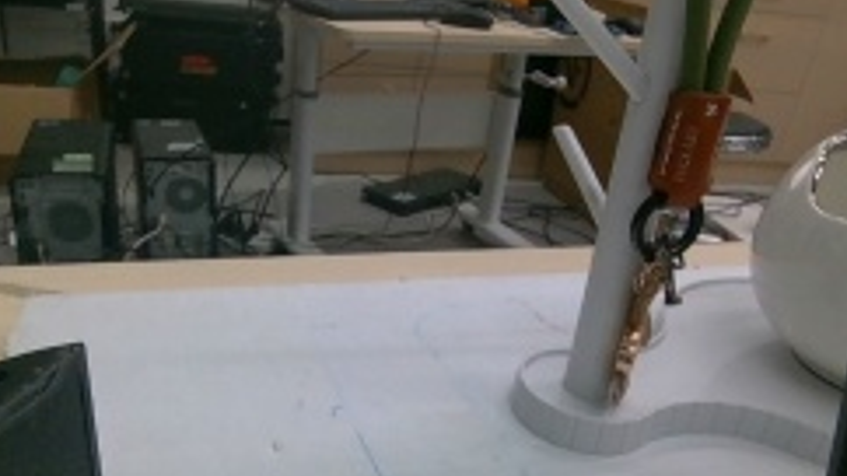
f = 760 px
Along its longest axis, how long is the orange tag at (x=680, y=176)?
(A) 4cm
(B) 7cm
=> A
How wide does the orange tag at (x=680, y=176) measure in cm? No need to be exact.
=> 2cm
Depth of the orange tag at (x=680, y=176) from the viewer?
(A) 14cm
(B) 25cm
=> B
